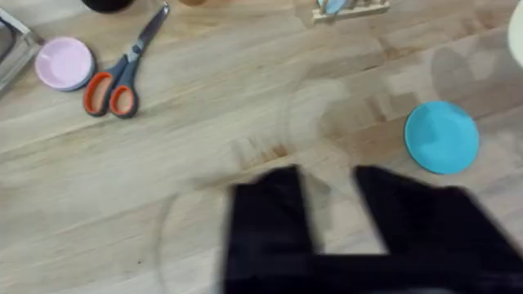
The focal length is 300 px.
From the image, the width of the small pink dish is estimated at 0.086 m.
